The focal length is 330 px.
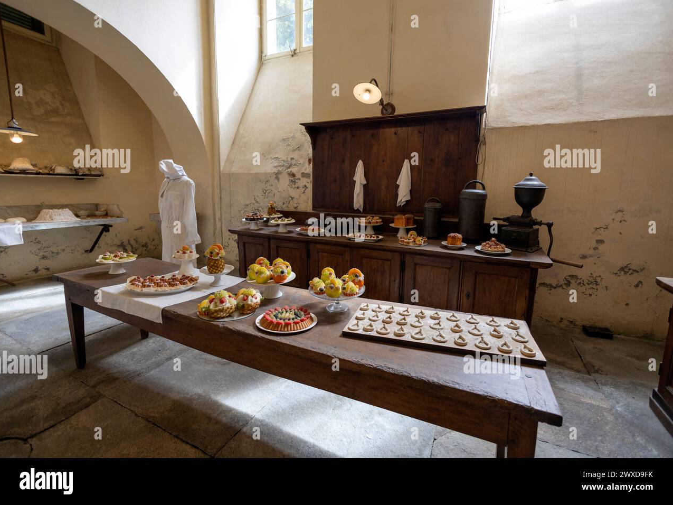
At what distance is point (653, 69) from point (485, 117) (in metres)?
1.76

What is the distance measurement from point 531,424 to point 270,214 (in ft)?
16.3

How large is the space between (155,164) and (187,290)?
6.47 metres

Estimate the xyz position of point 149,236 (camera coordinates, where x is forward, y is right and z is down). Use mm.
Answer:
(7767, -4412, -366)

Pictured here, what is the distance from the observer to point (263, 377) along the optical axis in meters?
3.05

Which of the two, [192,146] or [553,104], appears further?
[192,146]

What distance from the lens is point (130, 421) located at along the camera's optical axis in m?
2.45

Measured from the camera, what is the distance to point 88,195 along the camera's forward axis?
6.76m

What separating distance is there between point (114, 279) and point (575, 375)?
431cm

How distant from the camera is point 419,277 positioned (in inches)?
153

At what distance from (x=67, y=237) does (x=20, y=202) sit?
94cm

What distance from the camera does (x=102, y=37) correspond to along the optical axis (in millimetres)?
4760

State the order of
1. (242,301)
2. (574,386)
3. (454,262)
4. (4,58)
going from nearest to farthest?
(242,301) < (574,386) < (454,262) < (4,58)

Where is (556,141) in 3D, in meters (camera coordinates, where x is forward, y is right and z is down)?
(4.04, 2.69, -1.36)

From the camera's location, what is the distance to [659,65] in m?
3.72

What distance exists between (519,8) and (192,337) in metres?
5.61

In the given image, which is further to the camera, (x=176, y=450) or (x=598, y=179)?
(x=598, y=179)

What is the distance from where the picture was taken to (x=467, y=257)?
3515 mm

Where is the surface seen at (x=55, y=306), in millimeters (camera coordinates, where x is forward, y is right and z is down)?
(4700, -4014, 774)

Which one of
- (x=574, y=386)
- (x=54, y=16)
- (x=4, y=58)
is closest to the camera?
(x=574, y=386)

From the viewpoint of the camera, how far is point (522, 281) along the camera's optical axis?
3.31 meters

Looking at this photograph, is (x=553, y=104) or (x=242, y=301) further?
(x=553, y=104)

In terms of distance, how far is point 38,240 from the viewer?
606 centimetres
